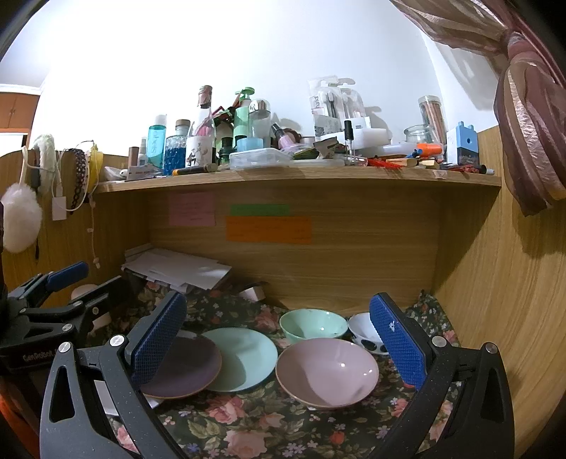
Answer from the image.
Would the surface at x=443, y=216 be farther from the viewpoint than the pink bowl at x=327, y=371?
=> yes
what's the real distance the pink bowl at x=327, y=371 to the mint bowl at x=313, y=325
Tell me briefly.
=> I get 16.2 cm.
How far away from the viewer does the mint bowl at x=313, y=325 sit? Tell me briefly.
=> Somewhere near 48.1 cm.
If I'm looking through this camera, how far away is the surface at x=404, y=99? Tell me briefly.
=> Maybe 39.2 cm.
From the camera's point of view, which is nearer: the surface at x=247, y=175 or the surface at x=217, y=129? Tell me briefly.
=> The surface at x=247, y=175 is closer to the camera.
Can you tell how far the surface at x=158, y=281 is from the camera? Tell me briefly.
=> Roughly 41.0 cm from the viewpoint.
